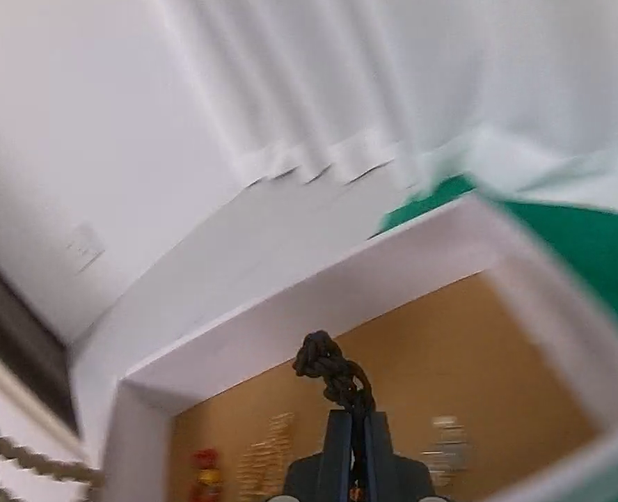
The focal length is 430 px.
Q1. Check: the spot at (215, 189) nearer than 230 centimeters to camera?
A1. yes

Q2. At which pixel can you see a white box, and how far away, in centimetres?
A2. (236, 376), 50.5 centimeters

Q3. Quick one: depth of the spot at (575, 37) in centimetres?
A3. 35.0

